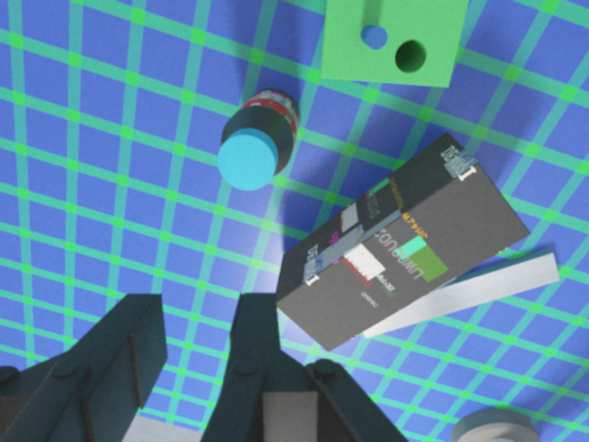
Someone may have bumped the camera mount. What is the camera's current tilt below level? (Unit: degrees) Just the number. 62
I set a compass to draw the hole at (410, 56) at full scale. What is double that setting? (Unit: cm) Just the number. 1.6
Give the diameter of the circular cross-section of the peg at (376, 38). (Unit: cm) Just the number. 0.9
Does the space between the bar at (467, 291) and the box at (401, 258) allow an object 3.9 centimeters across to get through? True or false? False
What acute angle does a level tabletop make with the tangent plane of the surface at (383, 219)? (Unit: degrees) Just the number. 90
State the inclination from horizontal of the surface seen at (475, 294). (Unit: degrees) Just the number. 0
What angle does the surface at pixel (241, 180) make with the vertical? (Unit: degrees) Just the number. 90
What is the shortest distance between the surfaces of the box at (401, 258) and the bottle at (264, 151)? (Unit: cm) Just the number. 7.2
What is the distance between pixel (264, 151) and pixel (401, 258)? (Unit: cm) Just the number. 12.3
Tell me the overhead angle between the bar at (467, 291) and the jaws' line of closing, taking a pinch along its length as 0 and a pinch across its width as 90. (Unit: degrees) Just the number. 27
